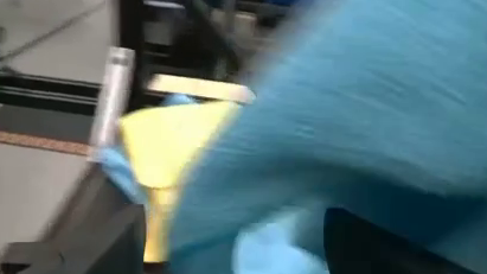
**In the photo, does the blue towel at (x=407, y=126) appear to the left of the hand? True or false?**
false

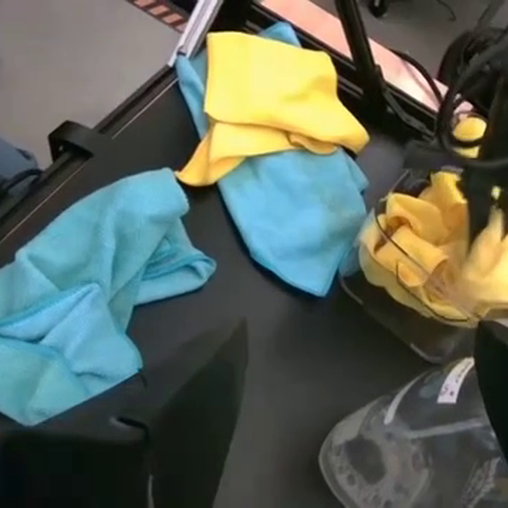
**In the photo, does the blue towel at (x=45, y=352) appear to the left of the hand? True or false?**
true

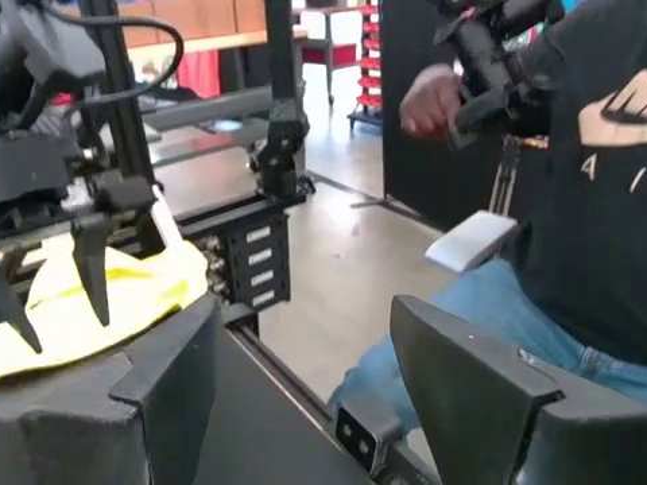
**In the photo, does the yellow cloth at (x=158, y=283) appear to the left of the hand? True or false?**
true

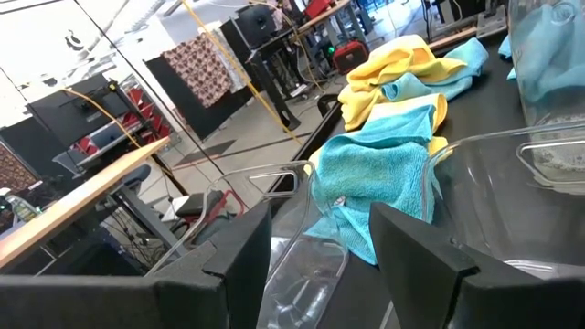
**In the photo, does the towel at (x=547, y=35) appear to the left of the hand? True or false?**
false

